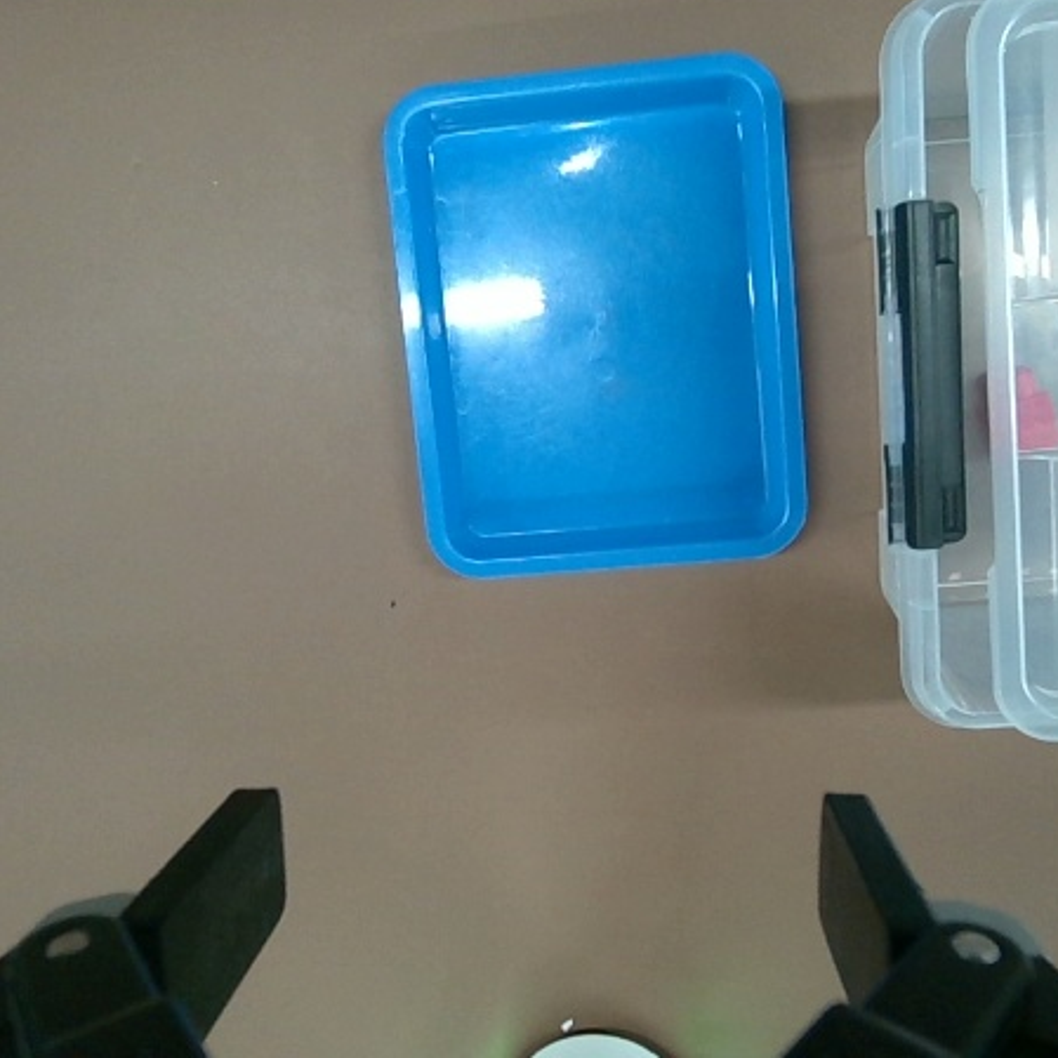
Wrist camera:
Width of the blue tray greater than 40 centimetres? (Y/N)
N.
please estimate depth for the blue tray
63.2 centimetres.
